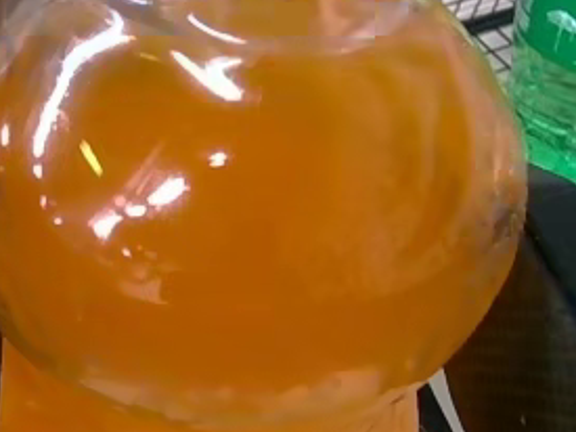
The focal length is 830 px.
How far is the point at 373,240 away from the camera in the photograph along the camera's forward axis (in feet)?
0.212

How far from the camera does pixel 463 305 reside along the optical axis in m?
0.071

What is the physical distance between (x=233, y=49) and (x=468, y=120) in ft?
0.067

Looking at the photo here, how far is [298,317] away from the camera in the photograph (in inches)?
2.54

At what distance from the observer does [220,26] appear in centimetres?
6.1

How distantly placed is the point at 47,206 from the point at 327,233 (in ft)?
0.071

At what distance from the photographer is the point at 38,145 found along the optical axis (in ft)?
0.207

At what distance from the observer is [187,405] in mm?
68

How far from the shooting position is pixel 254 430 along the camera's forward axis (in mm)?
73

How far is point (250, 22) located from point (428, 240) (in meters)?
0.022

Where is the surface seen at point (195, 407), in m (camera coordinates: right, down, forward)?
(-0.008, 0.015, 0.068)

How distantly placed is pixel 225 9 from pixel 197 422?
0.112 ft

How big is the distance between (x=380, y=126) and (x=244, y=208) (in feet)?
0.040

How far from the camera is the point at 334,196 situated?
0.063 meters

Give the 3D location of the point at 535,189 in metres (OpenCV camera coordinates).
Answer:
(0.023, -0.003, 0.083)

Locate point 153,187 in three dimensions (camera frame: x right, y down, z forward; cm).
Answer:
(-1.0, -0.2, 6.2)

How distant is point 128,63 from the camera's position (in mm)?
62
